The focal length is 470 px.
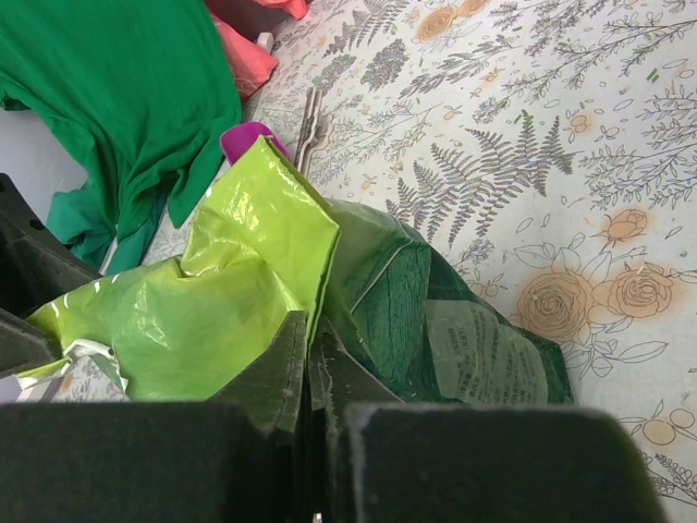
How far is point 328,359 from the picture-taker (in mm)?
103

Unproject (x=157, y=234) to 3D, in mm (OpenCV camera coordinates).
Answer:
(-287, -40, 685)

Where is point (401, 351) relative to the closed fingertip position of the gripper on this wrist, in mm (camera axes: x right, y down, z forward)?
(31, 12, 19)

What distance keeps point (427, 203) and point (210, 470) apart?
344mm

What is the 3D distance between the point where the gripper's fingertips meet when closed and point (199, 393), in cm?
4.8

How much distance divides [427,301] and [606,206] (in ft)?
0.493

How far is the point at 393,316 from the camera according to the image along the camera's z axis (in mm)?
167

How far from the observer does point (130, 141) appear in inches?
27.17

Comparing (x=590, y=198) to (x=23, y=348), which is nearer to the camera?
(x=23, y=348)

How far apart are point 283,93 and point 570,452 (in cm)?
62.9

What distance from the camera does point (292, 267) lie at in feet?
0.436

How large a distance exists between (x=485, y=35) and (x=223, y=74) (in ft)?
1.162

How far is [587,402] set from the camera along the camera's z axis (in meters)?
0.238

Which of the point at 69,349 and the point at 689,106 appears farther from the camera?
the point at 689,106

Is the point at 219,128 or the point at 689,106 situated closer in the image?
the point at 689,106

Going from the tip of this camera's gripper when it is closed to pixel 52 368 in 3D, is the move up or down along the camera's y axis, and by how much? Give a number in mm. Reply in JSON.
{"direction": "down", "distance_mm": 34}

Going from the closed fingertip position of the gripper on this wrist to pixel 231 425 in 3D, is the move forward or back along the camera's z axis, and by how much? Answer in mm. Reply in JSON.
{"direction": "back", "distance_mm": 114}

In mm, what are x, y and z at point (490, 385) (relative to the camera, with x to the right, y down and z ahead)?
(58, 51, 199)

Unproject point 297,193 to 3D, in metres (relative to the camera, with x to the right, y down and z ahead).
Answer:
(-0.014, -0.018, 0.125)

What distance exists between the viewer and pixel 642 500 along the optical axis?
32 mm

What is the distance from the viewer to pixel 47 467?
0.030 m

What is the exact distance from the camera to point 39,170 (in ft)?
2.469

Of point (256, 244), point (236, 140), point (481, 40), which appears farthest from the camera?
point (236, 140)

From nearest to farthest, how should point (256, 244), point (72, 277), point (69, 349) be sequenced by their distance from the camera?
point (256, 244) → point (69, 349) → point (72, 277)

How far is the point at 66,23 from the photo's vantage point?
606mm

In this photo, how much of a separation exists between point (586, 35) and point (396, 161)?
0.158 meters

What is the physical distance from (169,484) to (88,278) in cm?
26.3
